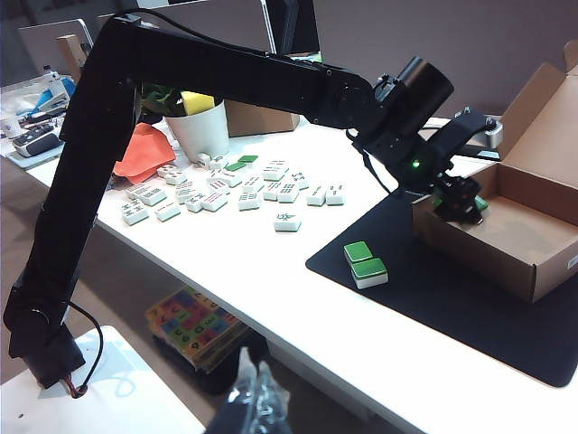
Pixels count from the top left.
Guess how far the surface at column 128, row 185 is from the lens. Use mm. It's 1046 millimetres away.
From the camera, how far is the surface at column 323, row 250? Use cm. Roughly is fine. It's about 67 centimetres away.
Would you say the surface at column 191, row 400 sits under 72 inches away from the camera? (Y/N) Y
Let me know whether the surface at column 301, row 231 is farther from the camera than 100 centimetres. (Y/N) N
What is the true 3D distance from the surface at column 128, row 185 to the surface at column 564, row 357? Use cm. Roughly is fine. roughly 96 centimetres
